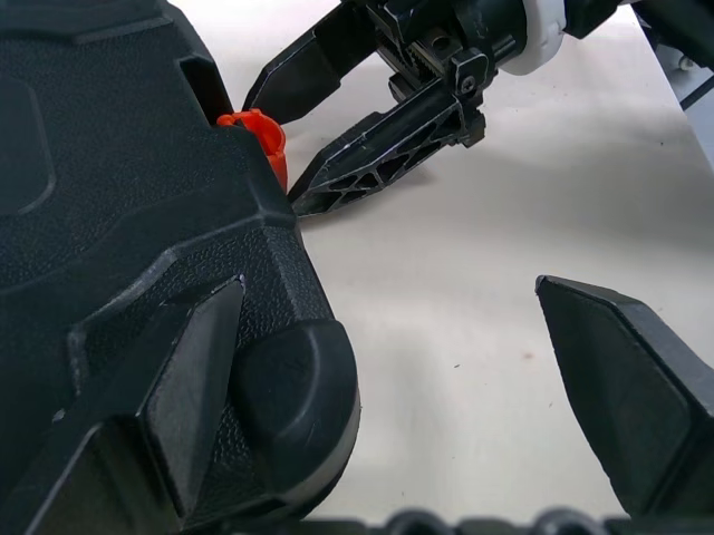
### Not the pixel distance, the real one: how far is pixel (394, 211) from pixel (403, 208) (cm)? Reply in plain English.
The straight-line distance between pixel (394, 211) and pixel (403, 208) is 0.4 centimeters.

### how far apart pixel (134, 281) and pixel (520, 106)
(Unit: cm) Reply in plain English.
Measured in 3D, the distance from pixel (134, 281) to pixel (520, 106) is 20.2 centimeters.

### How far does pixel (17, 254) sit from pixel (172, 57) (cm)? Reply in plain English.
The distance separating pixel (172, 57) and pixel (17, 254) is roughly 8.5 centimeters.

